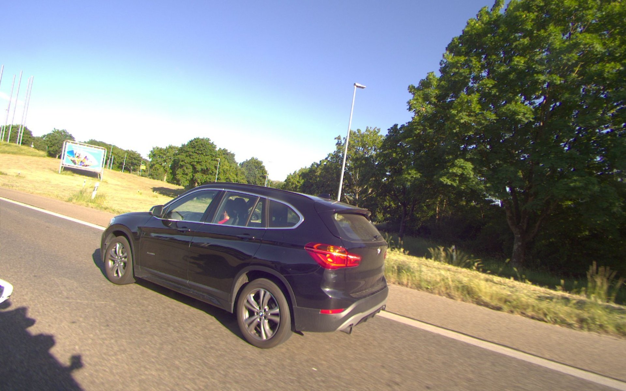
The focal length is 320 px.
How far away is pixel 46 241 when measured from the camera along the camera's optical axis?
675 cm

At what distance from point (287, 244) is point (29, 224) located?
8883mm

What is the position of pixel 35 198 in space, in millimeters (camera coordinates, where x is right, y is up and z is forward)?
(-13528, 270, 15605)

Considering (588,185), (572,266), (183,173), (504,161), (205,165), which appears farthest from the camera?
(183,173)

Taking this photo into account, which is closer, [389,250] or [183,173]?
[389,250]

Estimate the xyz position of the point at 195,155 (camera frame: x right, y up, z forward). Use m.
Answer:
(-25.81, 10.22, 69.72)

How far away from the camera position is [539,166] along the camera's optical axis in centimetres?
1976

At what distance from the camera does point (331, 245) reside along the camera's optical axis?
3119 mm

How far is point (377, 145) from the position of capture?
129 feet

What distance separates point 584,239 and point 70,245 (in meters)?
31.4

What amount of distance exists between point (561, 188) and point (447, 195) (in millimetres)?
17176

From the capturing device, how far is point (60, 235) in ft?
24.5

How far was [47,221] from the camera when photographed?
30.6 feet

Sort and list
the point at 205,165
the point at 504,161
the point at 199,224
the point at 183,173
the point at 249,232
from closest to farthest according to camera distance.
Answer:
the point at 249,232
the point at 199,224
the point at 504,161
the point at 205,165
the point at 183,173

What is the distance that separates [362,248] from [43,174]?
90598 mm

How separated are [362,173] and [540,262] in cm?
1689

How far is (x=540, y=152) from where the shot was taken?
19.7 m

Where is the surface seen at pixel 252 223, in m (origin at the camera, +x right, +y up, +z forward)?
(-0.69, -0.21, 3.59)

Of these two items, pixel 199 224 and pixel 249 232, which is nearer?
pixel 249 232

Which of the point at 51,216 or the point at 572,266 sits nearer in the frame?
the point at 51,216

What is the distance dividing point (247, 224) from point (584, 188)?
16.1 metres

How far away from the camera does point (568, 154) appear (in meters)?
15.5

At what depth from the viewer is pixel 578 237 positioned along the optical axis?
21989 mm
